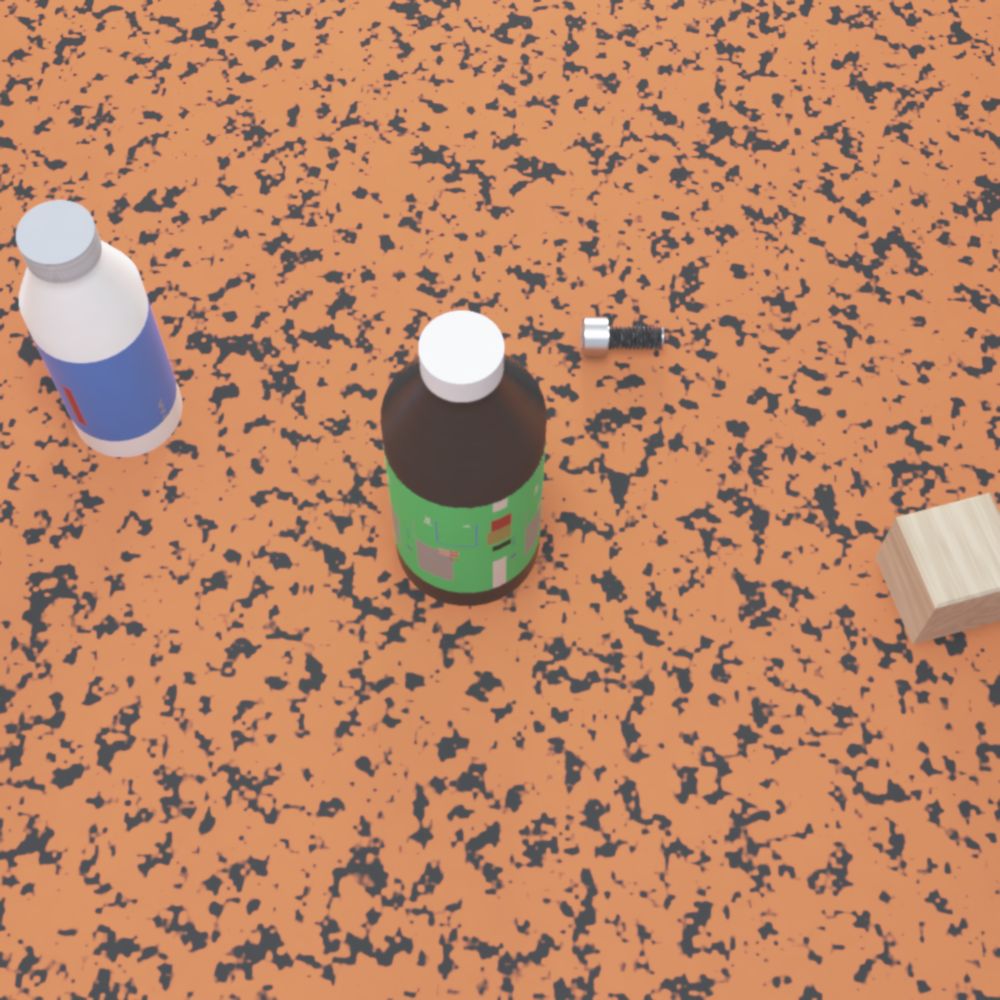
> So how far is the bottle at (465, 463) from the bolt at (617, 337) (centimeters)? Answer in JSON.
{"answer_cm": 17.7}
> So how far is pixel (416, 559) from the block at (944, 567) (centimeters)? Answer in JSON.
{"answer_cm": 21.7}
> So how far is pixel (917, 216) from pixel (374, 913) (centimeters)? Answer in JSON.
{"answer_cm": 42.4}
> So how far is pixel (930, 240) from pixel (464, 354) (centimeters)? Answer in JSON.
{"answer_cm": 32.0}
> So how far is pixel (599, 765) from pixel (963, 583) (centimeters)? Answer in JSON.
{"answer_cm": 16.6}
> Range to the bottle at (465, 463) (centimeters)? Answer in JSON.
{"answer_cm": 58.7}
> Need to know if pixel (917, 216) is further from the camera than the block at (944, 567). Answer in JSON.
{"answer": true}
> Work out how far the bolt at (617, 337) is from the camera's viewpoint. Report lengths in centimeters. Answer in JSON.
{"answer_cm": 73.9}
